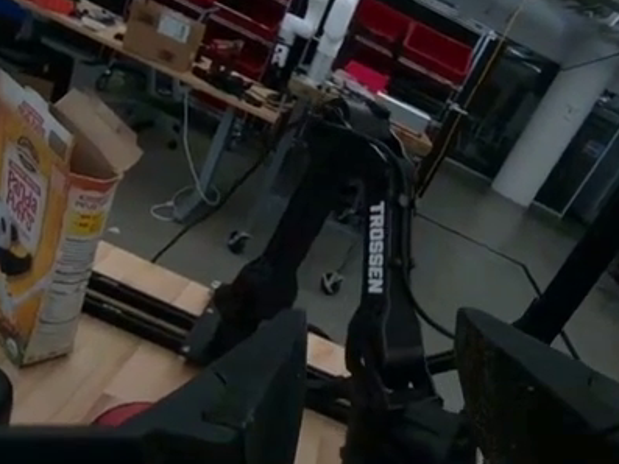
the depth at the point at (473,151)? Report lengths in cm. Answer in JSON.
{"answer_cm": 556.4}
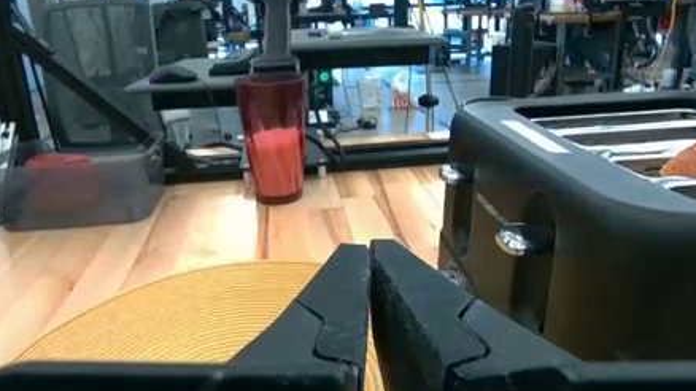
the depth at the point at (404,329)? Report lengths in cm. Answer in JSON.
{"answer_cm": 8.3}
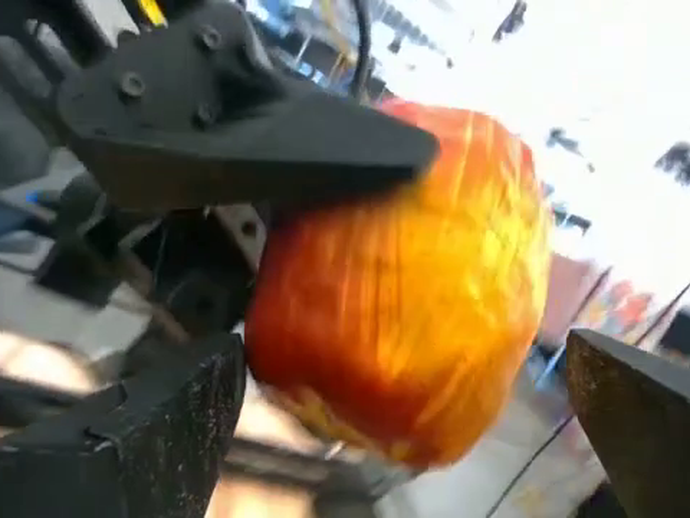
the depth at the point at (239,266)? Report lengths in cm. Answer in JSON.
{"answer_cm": 16.1}
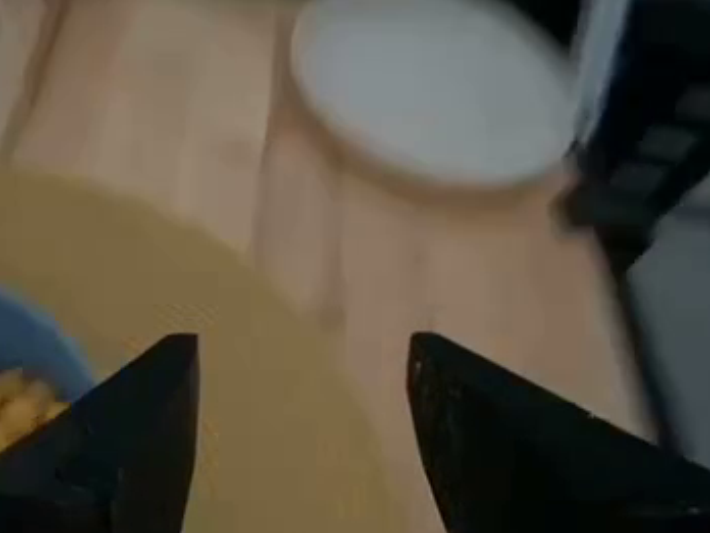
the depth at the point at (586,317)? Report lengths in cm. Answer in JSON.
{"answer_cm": 37.1}
